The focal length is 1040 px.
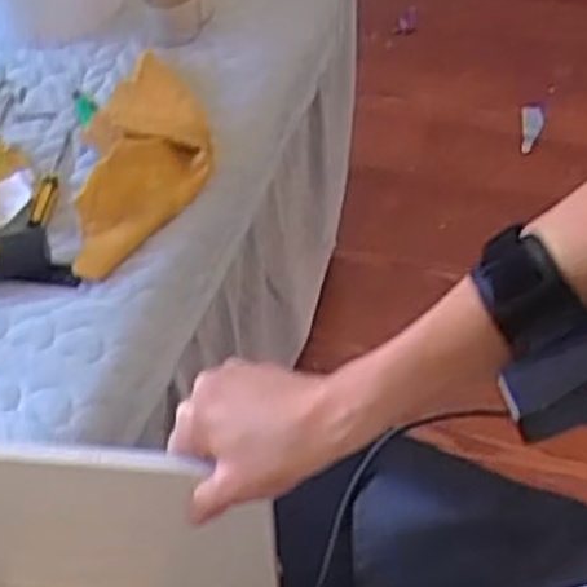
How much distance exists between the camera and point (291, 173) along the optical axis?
112.2 centimetres

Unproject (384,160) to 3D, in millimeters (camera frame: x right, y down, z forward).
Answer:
(140, -206, 1652)

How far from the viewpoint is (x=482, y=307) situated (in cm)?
48.3

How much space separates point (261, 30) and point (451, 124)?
2.219ft

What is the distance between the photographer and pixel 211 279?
913 millimetres

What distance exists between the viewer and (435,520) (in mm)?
609

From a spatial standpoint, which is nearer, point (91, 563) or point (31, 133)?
point (91, 563)

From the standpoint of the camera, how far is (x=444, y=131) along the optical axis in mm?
1732

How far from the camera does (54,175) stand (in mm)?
956

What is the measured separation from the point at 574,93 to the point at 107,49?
1018mm

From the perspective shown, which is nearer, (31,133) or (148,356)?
(148,356)

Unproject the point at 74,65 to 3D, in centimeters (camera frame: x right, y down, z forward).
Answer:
(-22.7, -23.6, 106.9)

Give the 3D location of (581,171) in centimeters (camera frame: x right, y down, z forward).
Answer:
(47.3, -20.1, 178.5)

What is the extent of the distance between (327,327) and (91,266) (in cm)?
58.2

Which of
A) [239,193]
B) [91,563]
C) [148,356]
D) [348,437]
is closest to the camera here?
[348,437]

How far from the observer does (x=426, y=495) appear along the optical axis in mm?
628

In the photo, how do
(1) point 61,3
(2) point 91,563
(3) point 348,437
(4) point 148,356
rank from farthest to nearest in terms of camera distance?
(1) point 61,3 → (4) point 148,356 → (2) point 91,563 → (3) point 348,437

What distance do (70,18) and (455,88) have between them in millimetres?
827

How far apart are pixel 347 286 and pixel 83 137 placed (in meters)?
0.52

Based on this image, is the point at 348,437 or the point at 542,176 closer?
the point at 348,437

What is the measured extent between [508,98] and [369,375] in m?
1.42

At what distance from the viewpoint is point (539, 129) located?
5.713 feet

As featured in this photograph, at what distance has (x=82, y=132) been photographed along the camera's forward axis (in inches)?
39.82
